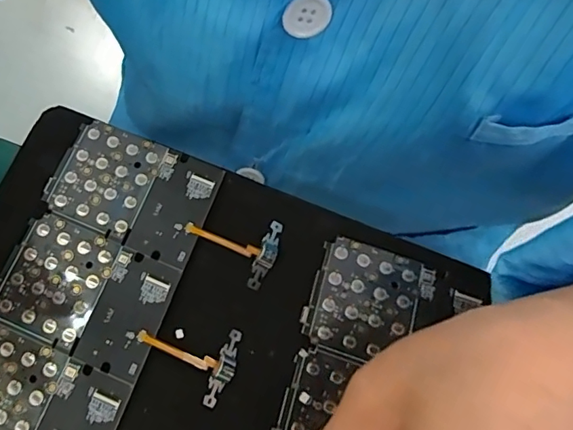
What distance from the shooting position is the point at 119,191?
23.5 cm

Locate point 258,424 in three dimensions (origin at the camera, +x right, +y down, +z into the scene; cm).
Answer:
(-1.4, 9.3, 22.7)

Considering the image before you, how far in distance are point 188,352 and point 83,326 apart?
0.165 ft

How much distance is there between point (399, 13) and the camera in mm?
201

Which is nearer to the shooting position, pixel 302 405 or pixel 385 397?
pixel 385 397

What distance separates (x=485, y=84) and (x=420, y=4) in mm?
39

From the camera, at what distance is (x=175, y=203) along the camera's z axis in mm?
240

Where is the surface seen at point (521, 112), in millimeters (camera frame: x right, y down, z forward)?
(89, -40, 210)

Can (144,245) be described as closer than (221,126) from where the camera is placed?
Yes

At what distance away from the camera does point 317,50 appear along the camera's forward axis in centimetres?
22.1

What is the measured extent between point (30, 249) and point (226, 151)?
13.8 cm

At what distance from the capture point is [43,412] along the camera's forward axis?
20.5 centimetres

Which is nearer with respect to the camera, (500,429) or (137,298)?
(500,429)

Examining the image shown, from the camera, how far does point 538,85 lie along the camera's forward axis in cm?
19.7

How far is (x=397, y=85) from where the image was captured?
0.723 feet

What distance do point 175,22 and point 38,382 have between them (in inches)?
6.98

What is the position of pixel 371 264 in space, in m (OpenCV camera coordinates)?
(0.039, 0.024, 0.253)

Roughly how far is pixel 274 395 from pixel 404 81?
0.15 m

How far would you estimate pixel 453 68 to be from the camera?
0.20 meters

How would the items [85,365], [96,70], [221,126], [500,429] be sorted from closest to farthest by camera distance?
[500,429] < [85,365] < [221,126] < [96,70]

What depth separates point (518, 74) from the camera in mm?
197

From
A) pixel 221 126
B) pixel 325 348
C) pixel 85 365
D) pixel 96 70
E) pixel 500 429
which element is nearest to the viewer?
pixel 500 429

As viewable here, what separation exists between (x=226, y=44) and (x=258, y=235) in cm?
9.4
